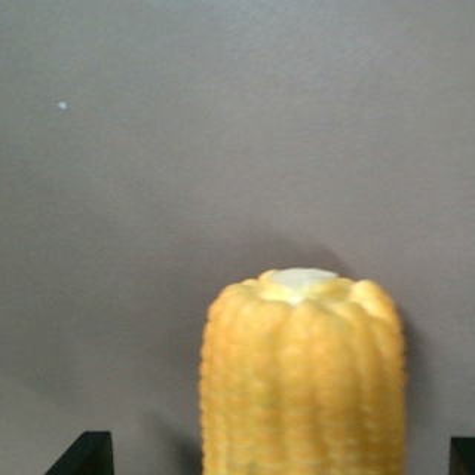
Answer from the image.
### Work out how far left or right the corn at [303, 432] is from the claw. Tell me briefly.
0.6 cm to the right or so.

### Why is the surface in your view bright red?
The surface isn't red; it's a plain grey.

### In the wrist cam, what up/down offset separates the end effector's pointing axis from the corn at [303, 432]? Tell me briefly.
A correction of 2.0 cm up.

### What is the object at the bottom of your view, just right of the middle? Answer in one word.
Corn

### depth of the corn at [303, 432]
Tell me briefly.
About 12.9 cm.

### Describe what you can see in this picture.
A yellow piece of corn with a pale, blunt end lies on a plain grey surface, with dark gripper tips showing at the bottom corners.

